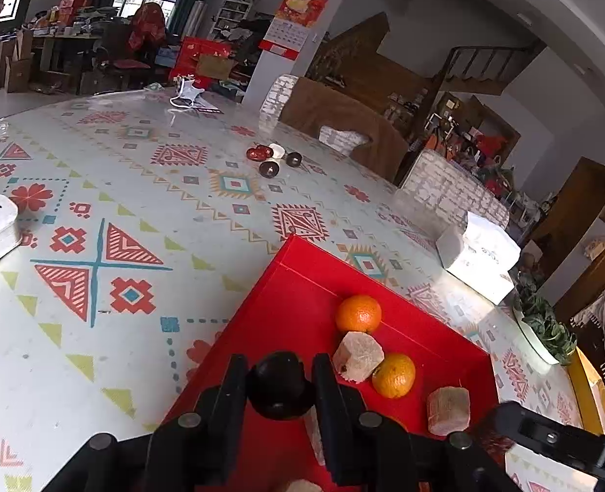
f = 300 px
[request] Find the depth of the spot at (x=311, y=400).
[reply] Estimated at 0.10 m.
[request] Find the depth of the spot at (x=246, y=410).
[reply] Estimated at 0.15 m.
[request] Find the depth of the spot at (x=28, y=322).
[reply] Estimated at 0.12 m.
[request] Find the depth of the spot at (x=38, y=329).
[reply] Estimated at 0.12 m.
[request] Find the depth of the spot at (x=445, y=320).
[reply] Estimated at 0.33 m.
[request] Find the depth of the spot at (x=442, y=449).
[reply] Estimated at 0.06 m.
